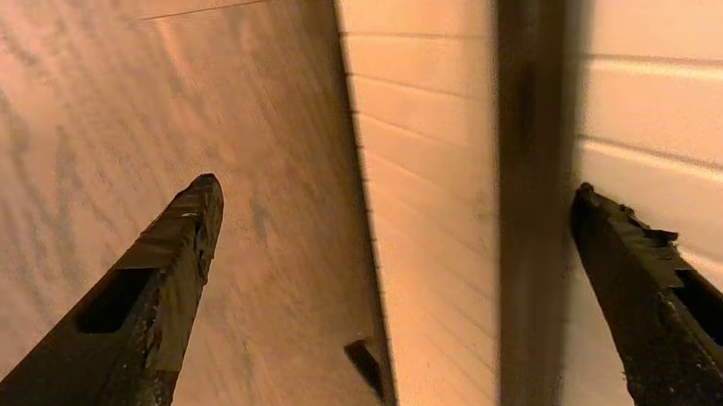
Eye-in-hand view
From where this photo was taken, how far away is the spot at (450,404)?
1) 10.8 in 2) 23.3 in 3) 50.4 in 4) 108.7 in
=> 1
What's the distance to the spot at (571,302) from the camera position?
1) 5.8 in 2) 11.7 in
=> 1
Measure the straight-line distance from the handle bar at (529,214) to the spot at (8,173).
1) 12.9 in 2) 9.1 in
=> 1
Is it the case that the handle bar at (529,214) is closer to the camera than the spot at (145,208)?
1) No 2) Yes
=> 2
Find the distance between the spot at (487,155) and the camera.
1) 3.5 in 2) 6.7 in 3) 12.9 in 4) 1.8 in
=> 2
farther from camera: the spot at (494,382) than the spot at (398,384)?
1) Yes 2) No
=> 2
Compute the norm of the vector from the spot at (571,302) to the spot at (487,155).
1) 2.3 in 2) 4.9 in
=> 1
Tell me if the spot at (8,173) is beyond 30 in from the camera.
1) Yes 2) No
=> 2
